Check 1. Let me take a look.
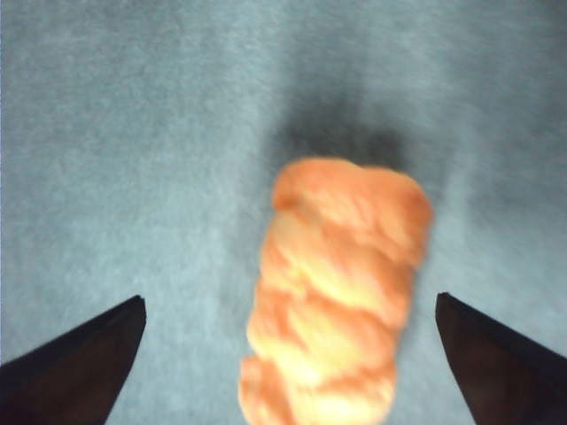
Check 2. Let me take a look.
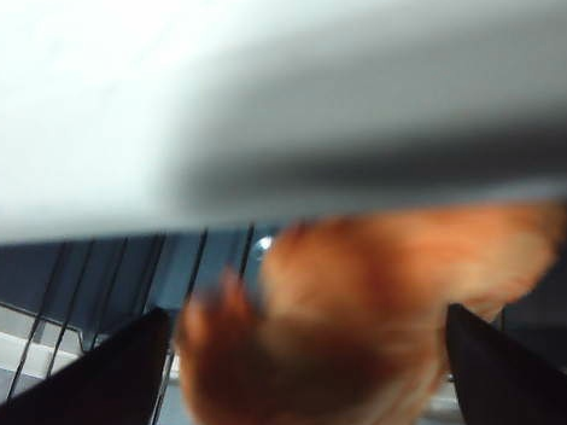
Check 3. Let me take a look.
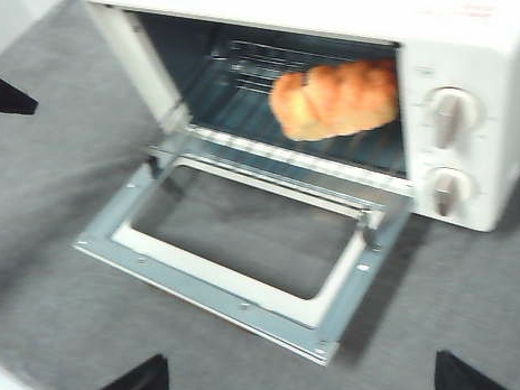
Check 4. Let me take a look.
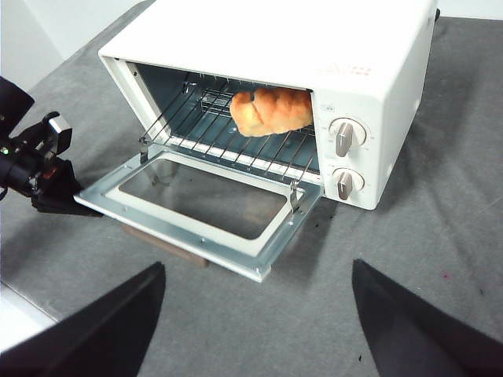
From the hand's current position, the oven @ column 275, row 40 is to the right.
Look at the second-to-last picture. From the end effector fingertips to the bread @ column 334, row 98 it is 32cm.
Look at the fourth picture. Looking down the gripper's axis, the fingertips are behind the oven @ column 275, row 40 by 31cm.
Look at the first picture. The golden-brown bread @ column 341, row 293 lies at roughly 13cm from the camera.
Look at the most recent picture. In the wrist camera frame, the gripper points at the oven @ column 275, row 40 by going up.
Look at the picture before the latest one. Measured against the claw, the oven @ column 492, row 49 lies right.
